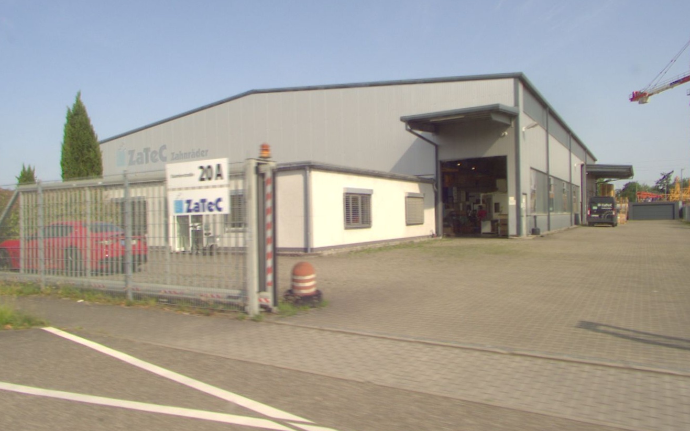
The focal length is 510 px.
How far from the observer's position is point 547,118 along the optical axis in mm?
33122

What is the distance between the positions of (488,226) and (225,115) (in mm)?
18785

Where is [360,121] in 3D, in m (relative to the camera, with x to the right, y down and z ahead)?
(0.88, -5.20, 29.83)

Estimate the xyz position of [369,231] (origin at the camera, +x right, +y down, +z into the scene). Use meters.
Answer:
(0.97, 0.64, 20.78)

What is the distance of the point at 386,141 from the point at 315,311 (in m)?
22.4

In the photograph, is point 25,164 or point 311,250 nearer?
point 311,250

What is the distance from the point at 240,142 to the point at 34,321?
28.4 meters

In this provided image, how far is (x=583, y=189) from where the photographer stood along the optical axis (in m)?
55.7

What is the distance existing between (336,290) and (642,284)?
6.15 m

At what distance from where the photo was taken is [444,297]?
29.0 ft

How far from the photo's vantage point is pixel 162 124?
124 feet

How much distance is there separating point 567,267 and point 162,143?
3173 centimetres

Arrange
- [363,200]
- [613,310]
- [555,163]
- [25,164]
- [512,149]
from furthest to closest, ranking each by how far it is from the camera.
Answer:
1. [25,164]
2. [555,163]
3. [512,149]
4. [363,200]
5. [613,310]

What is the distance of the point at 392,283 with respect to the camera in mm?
10678

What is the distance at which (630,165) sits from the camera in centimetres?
5482

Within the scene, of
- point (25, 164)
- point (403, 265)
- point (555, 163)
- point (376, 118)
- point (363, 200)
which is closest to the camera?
point (403, 265)

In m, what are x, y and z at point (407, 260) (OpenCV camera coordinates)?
(1.88, 1.31, 15.74)

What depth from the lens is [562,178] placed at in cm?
3986

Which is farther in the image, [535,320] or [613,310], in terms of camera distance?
[613,310]

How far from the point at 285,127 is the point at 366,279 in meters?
22.5

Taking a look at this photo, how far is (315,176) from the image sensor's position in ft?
56.4

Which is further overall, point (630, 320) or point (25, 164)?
point (25, 164)

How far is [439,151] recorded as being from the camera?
27609mm
